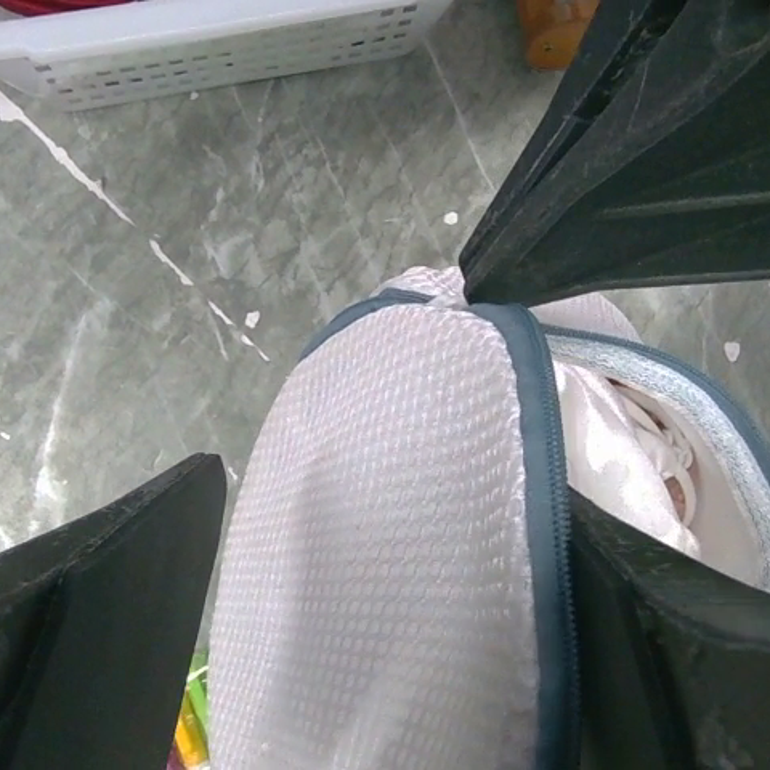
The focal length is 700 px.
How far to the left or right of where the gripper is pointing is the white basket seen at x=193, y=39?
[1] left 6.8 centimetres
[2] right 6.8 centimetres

1

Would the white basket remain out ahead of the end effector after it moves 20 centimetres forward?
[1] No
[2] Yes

1

